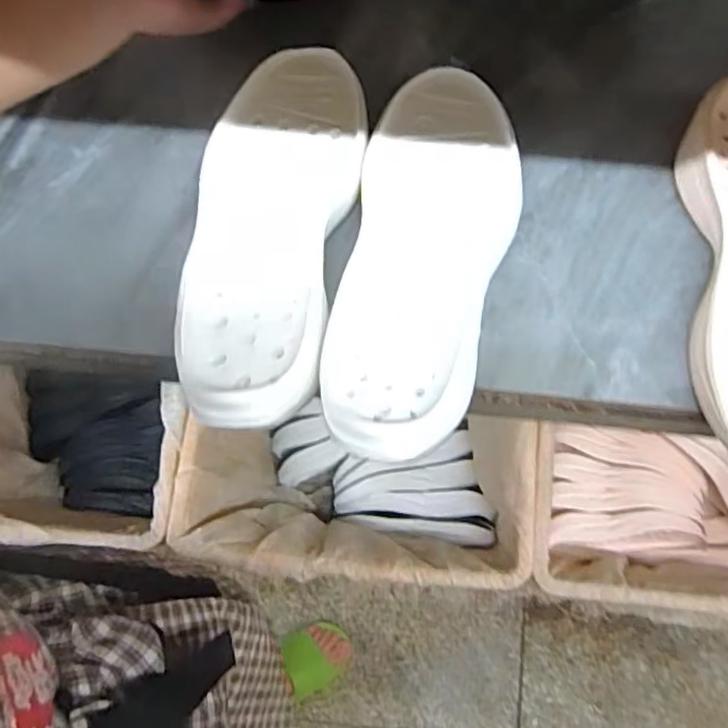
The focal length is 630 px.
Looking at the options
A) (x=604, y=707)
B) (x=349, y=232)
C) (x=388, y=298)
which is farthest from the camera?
(x=604, y=707)

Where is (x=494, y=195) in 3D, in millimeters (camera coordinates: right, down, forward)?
(90, -114, 424)

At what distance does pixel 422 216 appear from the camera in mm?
425

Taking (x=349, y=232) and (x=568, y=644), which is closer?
(x=349, y=232)

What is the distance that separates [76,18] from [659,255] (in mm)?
396

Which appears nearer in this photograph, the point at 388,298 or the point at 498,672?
the point at 388,298

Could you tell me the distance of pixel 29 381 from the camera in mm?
1232

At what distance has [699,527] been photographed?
0.944 meters

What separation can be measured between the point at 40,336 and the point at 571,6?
1.624 ft

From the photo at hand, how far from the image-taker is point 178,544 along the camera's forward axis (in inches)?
32.42

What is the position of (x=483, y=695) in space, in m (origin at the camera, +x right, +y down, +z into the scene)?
(0.229, 0.631, 1.163)

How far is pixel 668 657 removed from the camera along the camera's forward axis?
1.157 m

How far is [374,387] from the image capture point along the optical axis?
362mm

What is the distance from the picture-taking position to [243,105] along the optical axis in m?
0.471

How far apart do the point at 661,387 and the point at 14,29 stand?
0.435 m

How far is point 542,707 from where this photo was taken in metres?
1.141

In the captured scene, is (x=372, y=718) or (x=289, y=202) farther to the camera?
(x=372, y=718)

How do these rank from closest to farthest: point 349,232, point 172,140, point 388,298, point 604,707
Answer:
1. point 388,298
2. point 349,232
3. point 172,140
4. point 604,707

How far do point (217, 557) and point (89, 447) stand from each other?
47.8 cm

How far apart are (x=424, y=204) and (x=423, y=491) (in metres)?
0.730

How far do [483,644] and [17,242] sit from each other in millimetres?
1081

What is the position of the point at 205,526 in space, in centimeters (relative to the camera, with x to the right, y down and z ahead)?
(-20.2, 21.3, 83.3)

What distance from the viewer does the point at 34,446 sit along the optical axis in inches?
48.47
